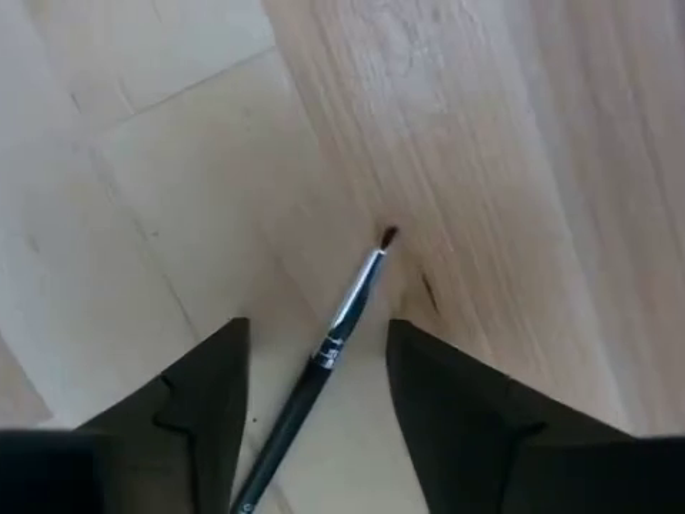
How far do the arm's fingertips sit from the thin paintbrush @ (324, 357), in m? 0.010 metres.
